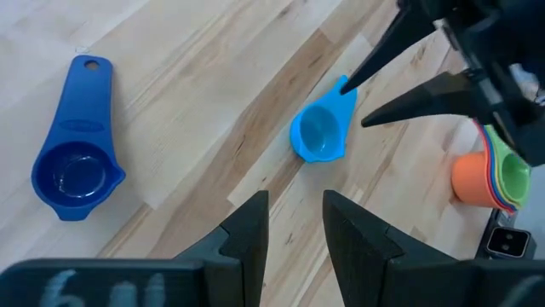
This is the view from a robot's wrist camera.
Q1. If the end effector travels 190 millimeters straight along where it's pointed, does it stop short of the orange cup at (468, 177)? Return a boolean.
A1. true

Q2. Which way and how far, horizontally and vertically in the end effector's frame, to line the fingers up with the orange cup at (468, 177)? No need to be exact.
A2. right: 10 inches, down: 4 inches

